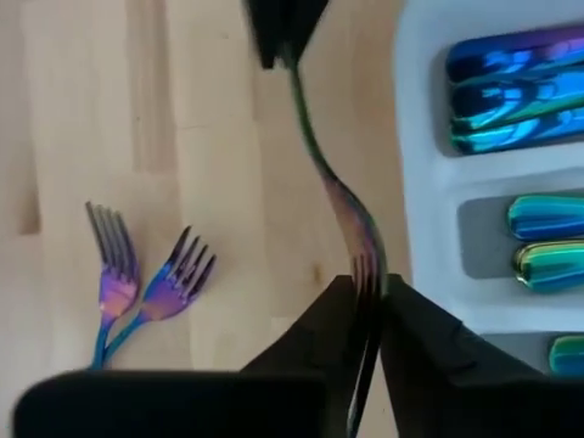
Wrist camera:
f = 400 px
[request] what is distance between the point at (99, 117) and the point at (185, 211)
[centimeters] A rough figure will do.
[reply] Approximately 7 centimeters.
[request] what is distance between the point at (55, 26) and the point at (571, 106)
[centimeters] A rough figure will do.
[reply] Approximately 26 centimeters.
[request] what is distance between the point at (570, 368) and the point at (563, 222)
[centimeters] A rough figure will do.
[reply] Approximately 6 centimeters.
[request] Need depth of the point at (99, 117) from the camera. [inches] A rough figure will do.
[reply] It's about 9 inches away.
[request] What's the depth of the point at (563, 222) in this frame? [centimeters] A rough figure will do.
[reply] Depth: 14 centimeters.
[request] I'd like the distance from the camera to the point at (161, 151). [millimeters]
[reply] The depth is 209 millimeters.
